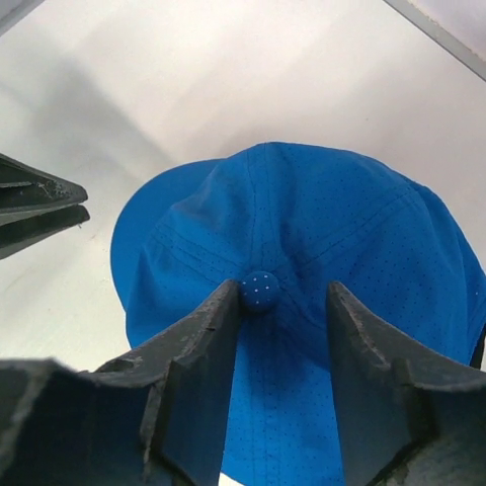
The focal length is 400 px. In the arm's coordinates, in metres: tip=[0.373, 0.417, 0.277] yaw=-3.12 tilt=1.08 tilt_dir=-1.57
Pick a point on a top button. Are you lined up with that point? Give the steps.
Top button: pixel (261, 291)
Where the gripper would land if lowered vertically: (281, 287)
Offset right in the image ≈ -0.007 m
Offset up in the image ≈ -0.001 m
Image right, in the arm's axes = (cos(yaw), sin(yaw)) = (cos(-3.12), sin(-3.12)) = (-1.000, -0.022)
Image up, in the arm's axes = (-sin(yaw), cos(yaw)) = (0.022, -1.000)
Move = offset right * image right + offset up * image up = -0.007 * (-1.000, -0.022) + (-0.001) * (0.022, -1.000) = (0.007, 0.001) m
Target = tip + move = (0.373, 0.417) + (0.007, 0.001) = (0.380, 0.418) m
Length of the move = sqrt(0.007^2 + 0.001^2) = 0.007 m
Lined up (within 0.02 m)? 0.007 < 0.02, so yes
